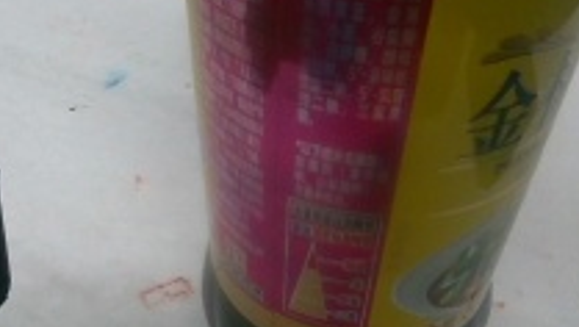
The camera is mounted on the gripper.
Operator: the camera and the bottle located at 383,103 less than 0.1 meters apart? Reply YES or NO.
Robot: YES
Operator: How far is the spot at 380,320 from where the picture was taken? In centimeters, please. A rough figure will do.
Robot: 11 centimeters from the camera.
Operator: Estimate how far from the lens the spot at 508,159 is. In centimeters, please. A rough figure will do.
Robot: Close to 9 centimeters.
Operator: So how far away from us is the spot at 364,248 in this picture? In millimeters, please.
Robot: Depth: 94 millimeters.
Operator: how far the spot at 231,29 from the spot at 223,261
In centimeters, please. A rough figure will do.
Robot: 5 centimeters
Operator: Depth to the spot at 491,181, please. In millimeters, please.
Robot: Looks like 89 millimeters.
